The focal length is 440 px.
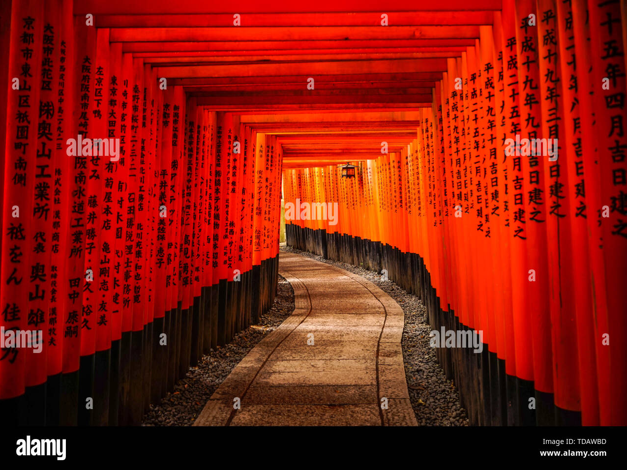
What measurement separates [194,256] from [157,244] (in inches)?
44.8

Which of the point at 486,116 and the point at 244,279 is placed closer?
the point at 486,116

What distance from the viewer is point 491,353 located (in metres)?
3.72

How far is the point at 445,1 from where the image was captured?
11.1 ft

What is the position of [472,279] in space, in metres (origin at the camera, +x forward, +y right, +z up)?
(4.25, 1.53, -0.42)

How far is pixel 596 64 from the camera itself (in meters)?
2.13

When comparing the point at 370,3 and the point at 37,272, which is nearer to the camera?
the point at 37,272

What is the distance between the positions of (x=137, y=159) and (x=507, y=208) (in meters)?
3.37

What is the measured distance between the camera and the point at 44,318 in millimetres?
2825

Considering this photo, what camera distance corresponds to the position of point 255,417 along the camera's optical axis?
14.7 ft

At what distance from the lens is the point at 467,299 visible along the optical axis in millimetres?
4504

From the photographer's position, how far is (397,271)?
40.9 ft

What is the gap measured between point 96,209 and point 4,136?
126 cm

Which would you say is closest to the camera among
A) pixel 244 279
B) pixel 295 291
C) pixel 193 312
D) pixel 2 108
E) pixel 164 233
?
pixel 2 108

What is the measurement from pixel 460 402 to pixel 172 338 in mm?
3412

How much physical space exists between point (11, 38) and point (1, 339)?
5.83ft

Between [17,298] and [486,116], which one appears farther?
[486,116]

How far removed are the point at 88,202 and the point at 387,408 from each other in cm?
351

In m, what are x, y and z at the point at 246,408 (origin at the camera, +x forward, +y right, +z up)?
(4.72, -0.72, -1.86)

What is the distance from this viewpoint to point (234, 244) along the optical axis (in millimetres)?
7548

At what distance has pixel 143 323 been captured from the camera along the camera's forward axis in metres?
4.53

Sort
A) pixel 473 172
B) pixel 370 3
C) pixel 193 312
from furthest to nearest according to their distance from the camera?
pixel 193 312 > pixel 473 172 > pixel 370 3

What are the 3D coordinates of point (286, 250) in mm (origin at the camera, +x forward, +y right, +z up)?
(23337, -1407, -820)
